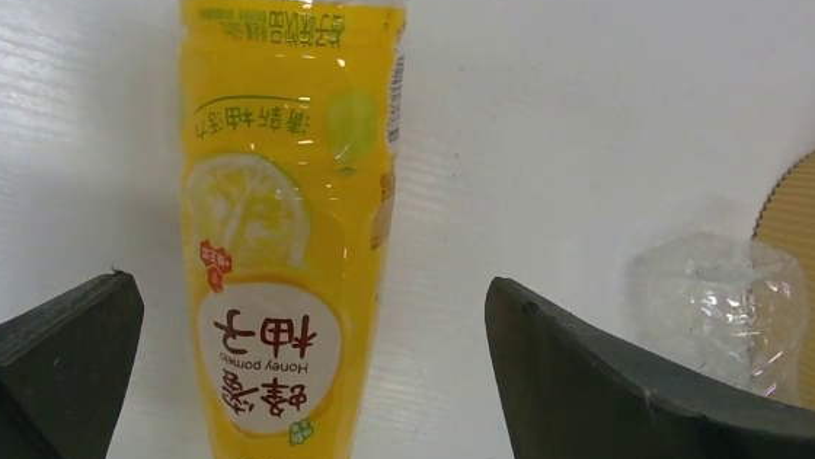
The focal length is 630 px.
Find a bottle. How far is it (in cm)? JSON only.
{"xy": [288, 50], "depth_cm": 16.6}
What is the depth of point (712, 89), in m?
0.30
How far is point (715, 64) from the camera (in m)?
0.30
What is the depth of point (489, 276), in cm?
27.9
